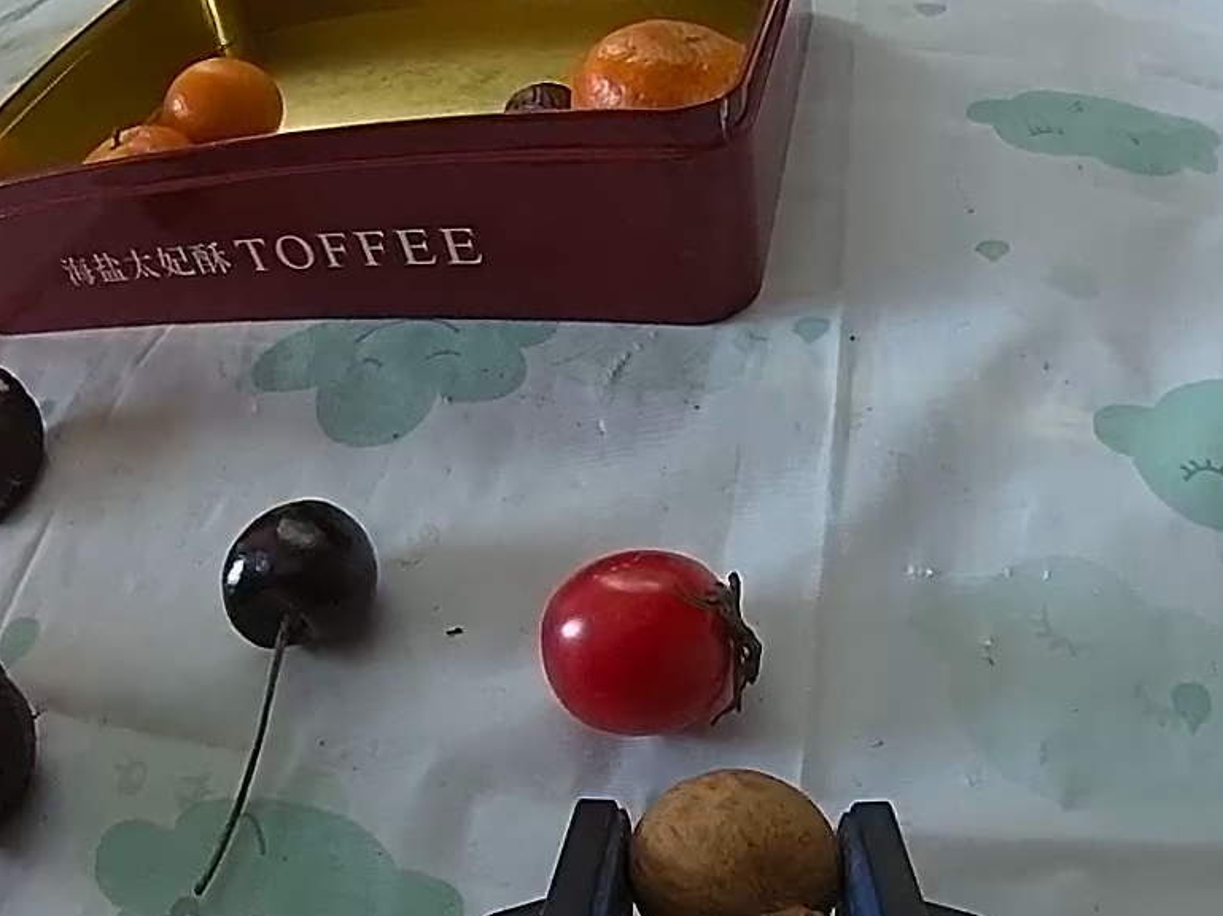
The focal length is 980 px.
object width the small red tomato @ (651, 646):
29 millimetres
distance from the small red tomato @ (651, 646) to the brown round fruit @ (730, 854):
37 millimetres
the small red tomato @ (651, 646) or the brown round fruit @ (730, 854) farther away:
the small red tomato
